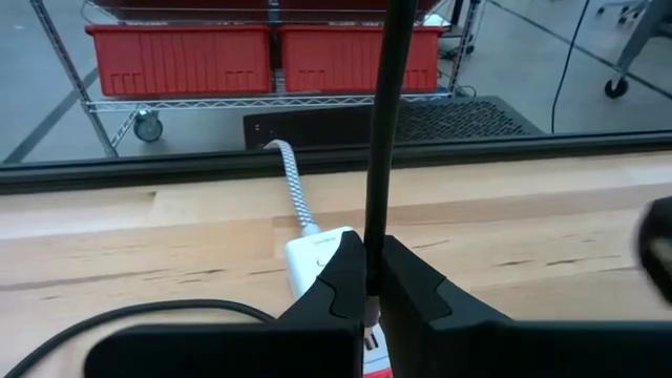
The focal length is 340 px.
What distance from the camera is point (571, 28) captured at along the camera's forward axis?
10.564 ft

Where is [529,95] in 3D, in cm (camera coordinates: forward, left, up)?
(212.6, -120.2, 61.2)

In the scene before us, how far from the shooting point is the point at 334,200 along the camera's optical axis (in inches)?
11.97

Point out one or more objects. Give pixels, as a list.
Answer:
- black cable (380, 125)

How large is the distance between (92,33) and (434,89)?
43.80 inches

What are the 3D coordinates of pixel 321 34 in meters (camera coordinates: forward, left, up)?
(1.131, 0.056, 0.527)

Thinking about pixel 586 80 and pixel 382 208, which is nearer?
pixel 382 208

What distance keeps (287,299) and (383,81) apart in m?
0.186

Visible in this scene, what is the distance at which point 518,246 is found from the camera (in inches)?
10.69

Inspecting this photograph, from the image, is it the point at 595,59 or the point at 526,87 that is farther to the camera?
the point at 595,59

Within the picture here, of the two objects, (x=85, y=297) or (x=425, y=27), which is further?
(x=425, y=27)

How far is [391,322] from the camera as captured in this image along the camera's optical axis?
8.1cm

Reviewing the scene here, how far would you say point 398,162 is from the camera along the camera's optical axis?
33.9 centimetres

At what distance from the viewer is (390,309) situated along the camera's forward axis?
80 mm

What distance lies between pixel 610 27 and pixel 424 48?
9.742 feet

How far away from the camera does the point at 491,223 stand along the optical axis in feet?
0.950

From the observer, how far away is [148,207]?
0.288 meters

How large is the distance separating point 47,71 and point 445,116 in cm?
257.4
